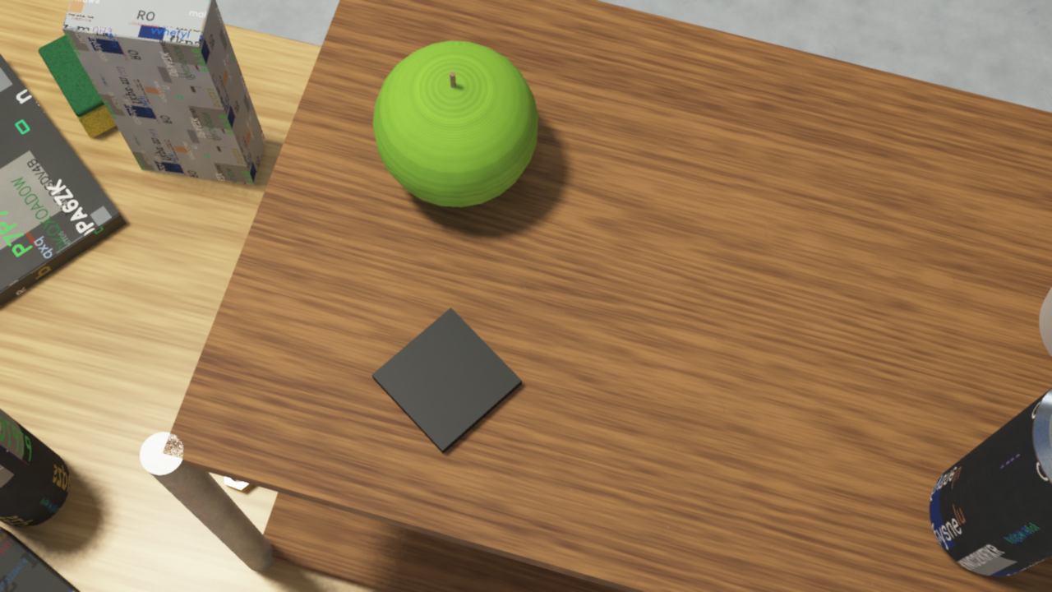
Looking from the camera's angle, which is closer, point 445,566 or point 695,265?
point 695,265

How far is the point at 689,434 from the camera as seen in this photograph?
0.607 m

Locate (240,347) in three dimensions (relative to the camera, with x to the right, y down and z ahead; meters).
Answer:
(-0.133, 0.024, 0.620)

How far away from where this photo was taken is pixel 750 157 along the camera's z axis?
0.659 meters

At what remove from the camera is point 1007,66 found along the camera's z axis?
1.834m

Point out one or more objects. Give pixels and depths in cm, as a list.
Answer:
- tile (446, 380): 60.9 cm

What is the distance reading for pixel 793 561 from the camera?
587 millimetres

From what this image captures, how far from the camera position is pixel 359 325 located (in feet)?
2.048

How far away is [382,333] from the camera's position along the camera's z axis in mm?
623

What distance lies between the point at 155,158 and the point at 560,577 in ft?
1.299

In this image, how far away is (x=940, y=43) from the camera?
72.68 inches

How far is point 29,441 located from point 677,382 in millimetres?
401

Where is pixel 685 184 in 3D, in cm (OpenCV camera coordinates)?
(7.8, -5.5, 65.3)

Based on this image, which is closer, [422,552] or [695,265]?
[695,265]

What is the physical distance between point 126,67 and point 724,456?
438 mm

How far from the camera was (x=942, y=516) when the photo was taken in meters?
0.574

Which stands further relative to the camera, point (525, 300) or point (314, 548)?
point (314, 548)

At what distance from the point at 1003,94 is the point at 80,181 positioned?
1331 mm
